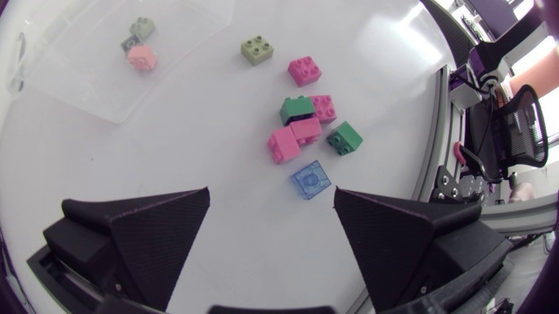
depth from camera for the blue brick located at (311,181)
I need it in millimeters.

approx. 200 millimeters

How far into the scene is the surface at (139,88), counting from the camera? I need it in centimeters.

approx. 21.7 centimeters

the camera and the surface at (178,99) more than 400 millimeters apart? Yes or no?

no

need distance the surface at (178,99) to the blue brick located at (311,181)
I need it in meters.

approx. 0.184 meters

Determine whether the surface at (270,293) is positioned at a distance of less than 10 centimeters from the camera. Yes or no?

no

